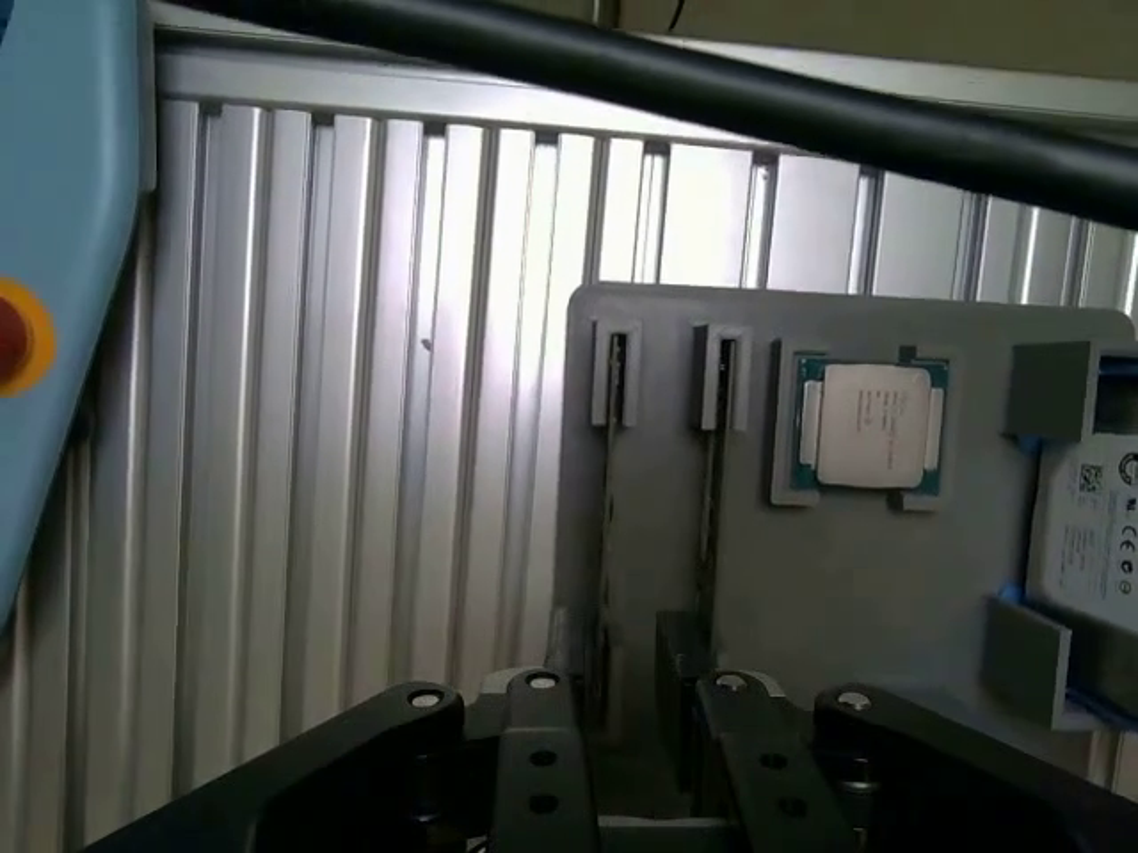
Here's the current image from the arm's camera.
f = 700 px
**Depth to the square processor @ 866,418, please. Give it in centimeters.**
I'd estimate 23.9 cm.

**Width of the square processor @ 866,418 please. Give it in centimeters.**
Somewhere near 5.2 cm.

